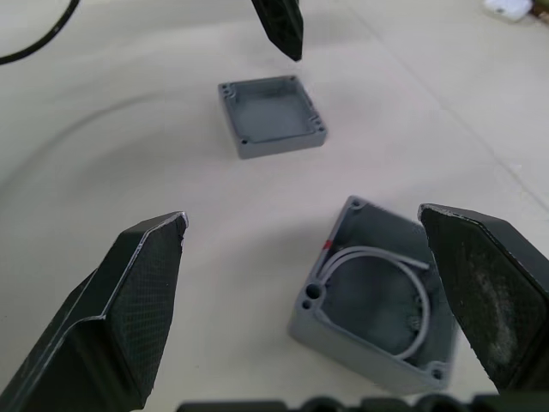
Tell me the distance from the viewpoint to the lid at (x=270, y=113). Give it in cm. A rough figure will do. From where the picture was taken, the lid at (x=270, y=113) is about 28 centimeters away.
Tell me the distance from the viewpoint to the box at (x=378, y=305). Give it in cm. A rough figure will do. From where the picture was taken, the box at (x=378, y=305) is about 19 centimeters away.
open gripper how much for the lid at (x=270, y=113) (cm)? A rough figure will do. From the image, the width of the lid at (x=270, y=113) is estimated at 7 centimeters.
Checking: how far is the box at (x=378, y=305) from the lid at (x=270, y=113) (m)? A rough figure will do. As the crow flies, the box at (x=378, y=305) to the lid at (x=270, y=113) is 0.17 meters.
